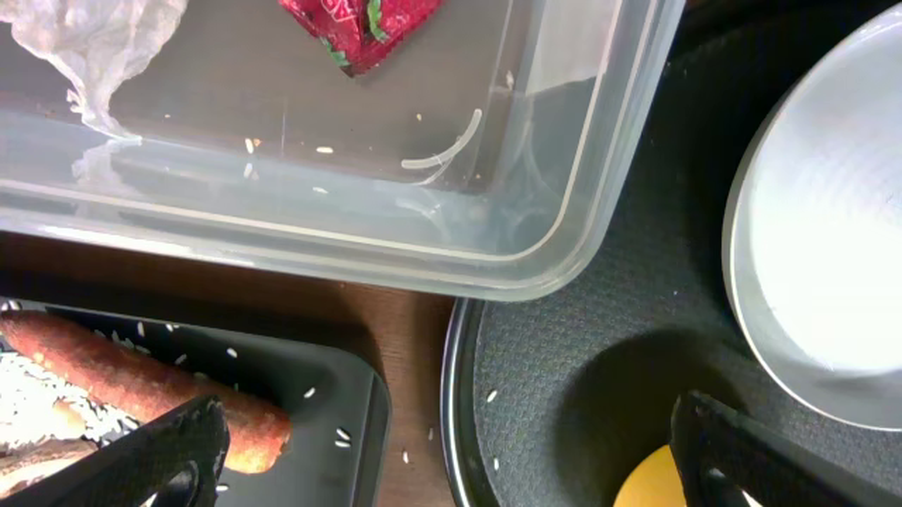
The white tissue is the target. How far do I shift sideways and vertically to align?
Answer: left 12.3 cm, then up 7.1 cm
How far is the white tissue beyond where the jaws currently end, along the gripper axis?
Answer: approximately 10.4 cm
